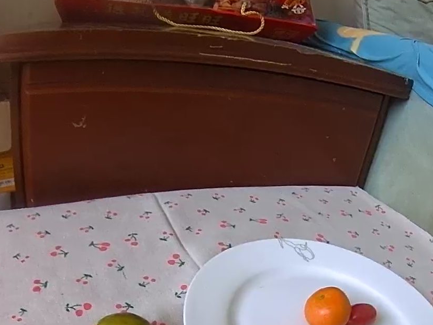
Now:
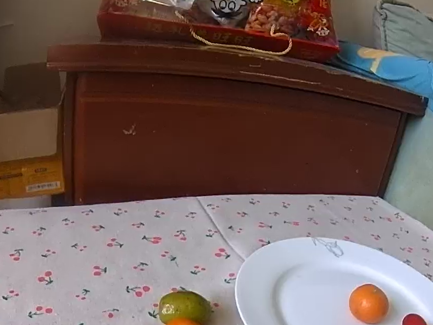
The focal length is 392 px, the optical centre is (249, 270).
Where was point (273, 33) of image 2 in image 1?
[244, 11]
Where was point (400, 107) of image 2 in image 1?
[382, 90]
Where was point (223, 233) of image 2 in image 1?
[179, 235]
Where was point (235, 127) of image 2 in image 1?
[196, 115]
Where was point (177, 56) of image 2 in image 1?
[128, 39]
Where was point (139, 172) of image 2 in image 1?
[91, 168]
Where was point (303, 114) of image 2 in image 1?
[273, 98]
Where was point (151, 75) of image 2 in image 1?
[100, 62]
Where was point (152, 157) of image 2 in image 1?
[105, 151]
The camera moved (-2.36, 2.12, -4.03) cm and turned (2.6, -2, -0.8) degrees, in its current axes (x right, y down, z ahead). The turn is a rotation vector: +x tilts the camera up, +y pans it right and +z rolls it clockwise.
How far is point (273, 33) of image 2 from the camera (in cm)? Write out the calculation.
Match in image 1: (244, 11)
Lens distortion: too large to triangulate
Depth ≈ 54.6 cm
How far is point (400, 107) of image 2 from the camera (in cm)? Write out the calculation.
Match in image 1: (382, 90)
Lens distortion: too large to triangulate
Depth ≈ 48.0 cm
